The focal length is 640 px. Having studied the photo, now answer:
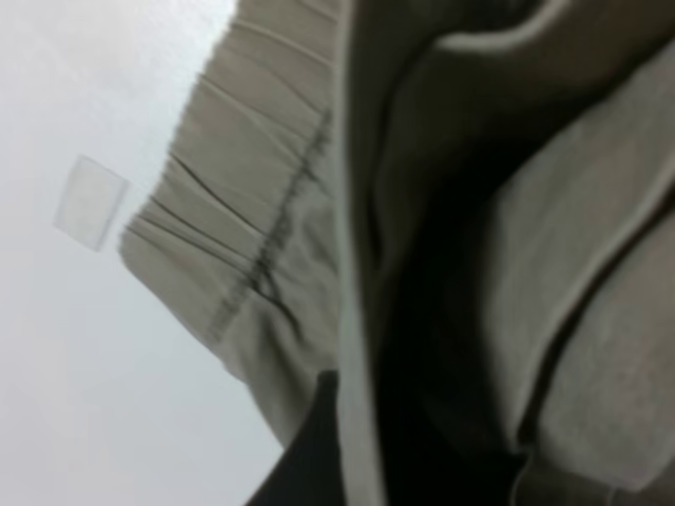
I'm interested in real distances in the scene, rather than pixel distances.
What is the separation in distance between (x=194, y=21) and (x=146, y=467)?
5.89 inches

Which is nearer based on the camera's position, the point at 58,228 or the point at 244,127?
the point at 244,127

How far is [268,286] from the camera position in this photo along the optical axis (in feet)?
0.623

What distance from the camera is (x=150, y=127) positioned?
0.686 ft

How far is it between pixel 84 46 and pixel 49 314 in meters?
0.092

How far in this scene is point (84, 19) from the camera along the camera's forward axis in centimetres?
21.0

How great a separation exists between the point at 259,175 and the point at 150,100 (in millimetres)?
50

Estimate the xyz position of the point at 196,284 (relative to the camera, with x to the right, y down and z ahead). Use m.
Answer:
(-0.044, 0.009, 0.198)

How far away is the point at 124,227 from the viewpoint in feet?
0.688

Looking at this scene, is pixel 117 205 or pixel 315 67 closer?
pixel 315 67

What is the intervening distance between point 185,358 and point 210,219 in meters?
0.051

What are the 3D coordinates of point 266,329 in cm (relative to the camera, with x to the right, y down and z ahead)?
(-2.2, 2.3, 19.0)

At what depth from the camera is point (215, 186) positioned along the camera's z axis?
19.4 cm

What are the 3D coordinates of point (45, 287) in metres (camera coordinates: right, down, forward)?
(-0.103, 0.012, 0.226)

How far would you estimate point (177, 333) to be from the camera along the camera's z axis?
0.707ft

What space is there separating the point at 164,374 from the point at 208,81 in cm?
9.8

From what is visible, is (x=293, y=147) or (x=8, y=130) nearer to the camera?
(x=293, y=147)

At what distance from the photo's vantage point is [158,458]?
0.730 ft

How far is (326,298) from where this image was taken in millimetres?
183

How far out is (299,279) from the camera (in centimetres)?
18.6

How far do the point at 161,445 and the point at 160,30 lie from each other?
13.7cm
